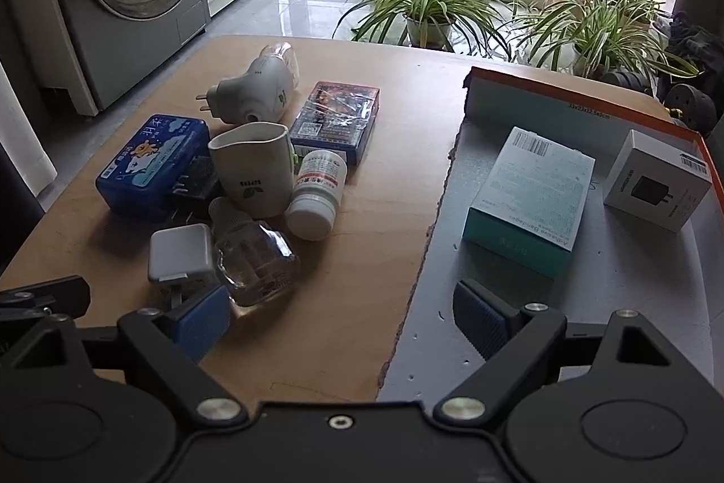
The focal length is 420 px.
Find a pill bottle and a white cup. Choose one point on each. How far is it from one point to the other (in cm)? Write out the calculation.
Pill bottle: pixel (316, 195), depth ≈ 26.3 cm
White cup: pixel (254, 176), depth ≈ 25.8 cm
Gap in the image plane ≈ 4.0 cm
Depth gap = 26.3 − 25.8 = 0.5 cm
Straight-line distance = √(gap in the image plane² + depth gap²) = √(4.0² + 0.5²) = 4.0 cm
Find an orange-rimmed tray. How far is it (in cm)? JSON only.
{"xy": [687, 299], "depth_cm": 21.4}
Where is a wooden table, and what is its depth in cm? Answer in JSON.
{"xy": [367, 299], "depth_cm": 24.1}
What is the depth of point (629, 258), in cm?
24.5
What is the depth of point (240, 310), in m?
0.238
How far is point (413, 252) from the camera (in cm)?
26.4
